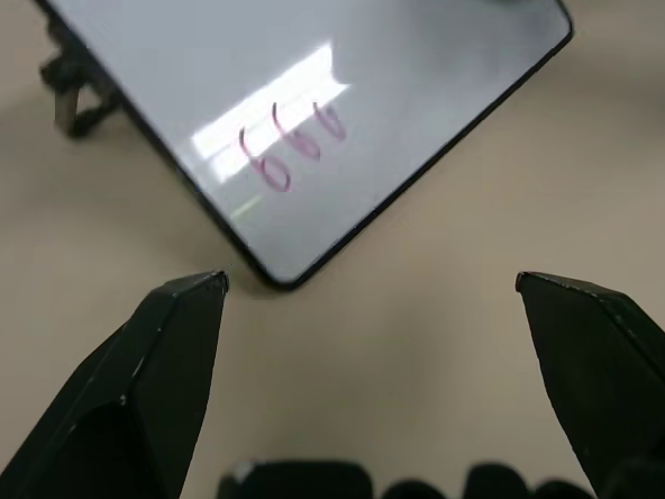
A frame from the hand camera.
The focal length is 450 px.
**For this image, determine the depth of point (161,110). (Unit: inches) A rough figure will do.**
7 inches

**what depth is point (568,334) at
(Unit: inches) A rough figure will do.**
3 inches

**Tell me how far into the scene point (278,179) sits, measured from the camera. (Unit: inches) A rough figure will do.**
8 inches

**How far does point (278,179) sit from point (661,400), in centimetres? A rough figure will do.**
16 centimetres

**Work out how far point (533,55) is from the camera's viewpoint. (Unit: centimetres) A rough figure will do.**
29 centimetres

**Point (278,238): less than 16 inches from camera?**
yes

